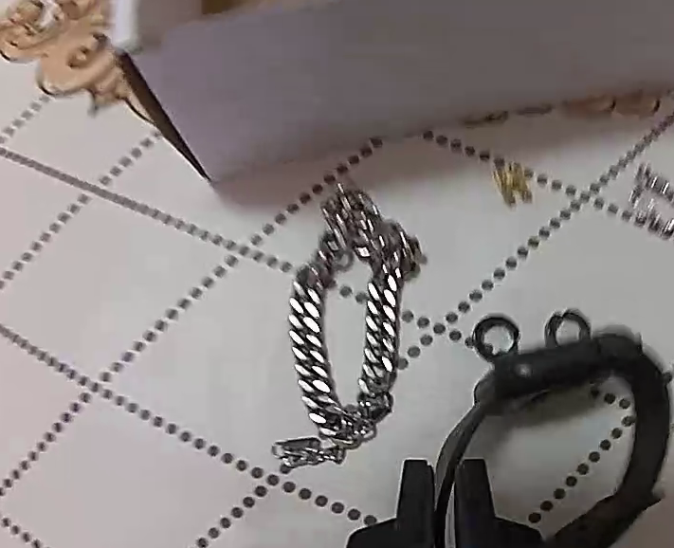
Tell me the distance between the camera and the surface at (290, 109). Give it in cm. Answer in a sentence.

The surface at (290, 109) has a depth from the camera of 16.4 centimeters.

Which of the surface at (532, 447) and the surface at (10, 244) is at the front, depth-wise? Answer in a sentence.

In the comparison between the surface at (532, 447) and the surface at (10, 244), the closer to the camera is the surface at (532, 447).

How far do you reckon the surface at (389, 223) is from the surface at (532, 447)? Give it in cm. Answer in a sentence.

The direct distance between the surface at (389, 223) and the surface at (532, 447) works out to 7.7 centimeters.

The surface at (109, 389) and the surface at (290, 109): distance? Give it in cm. Answer in a sentence.

The distance of the surface at (109, 389) from the surface at (290, 109) is about 9.8 centimeters.

